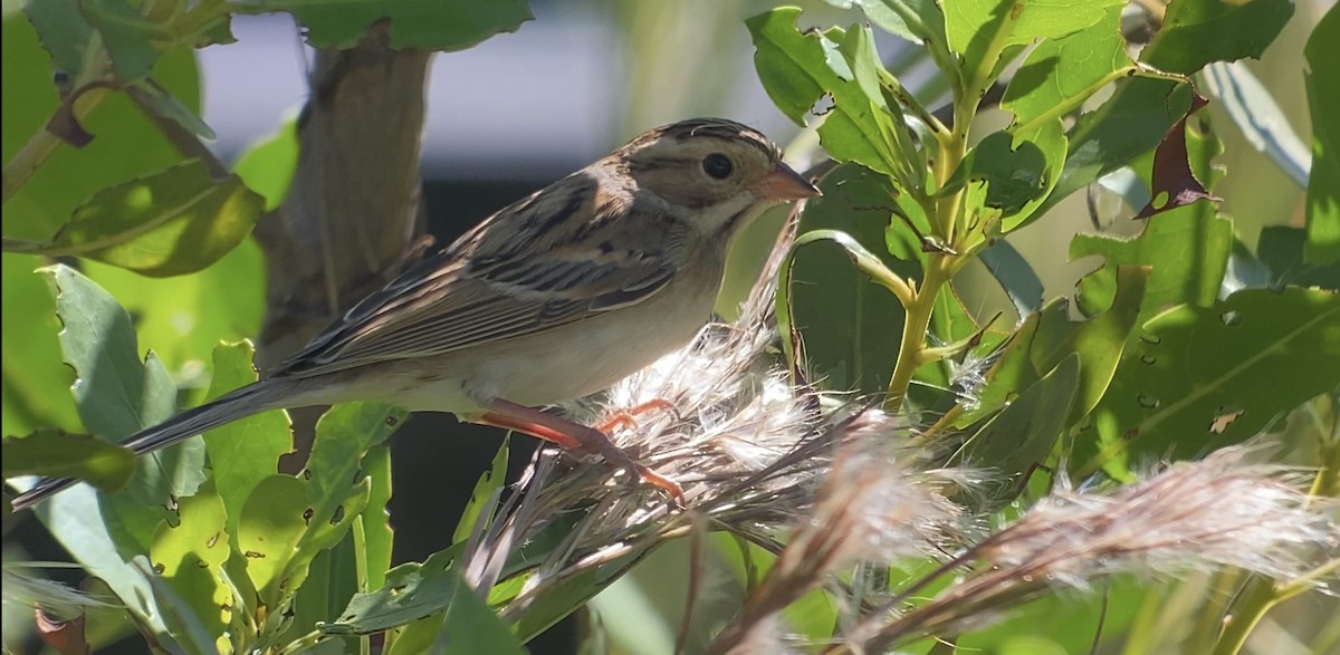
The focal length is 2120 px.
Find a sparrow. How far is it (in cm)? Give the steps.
Pixel: (536, 299)
Edge pixels: (13, 507), (804, 179)
Span in pixels = √((804 - 13)² + (507 - 179)²) = 856 px
Real span ≈ 14.2 cm
Depth = focal length × real span / span in pixels = 2120 × 14.2 / 856 = 35.2 cm
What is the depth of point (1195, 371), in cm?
26.6
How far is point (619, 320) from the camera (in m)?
0.350
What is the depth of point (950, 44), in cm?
25.4
